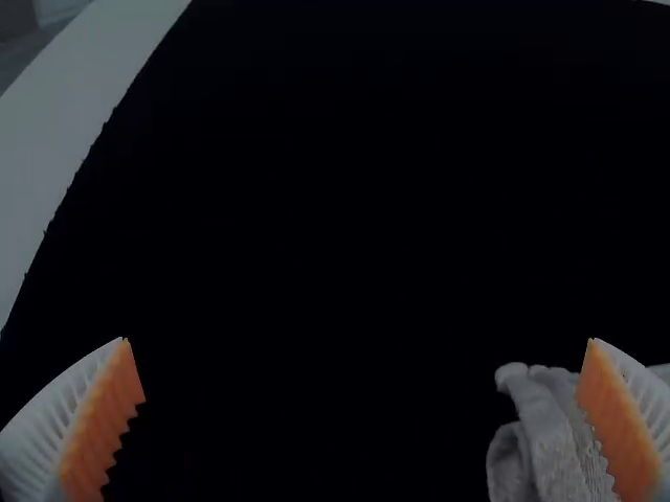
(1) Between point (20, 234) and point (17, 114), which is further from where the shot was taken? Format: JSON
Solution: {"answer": "point (17, 114)"}
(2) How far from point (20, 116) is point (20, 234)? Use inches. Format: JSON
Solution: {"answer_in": 8.0}
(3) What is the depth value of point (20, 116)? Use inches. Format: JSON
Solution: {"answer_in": 17.3}
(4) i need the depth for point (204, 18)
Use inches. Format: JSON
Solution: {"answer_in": 20.9}
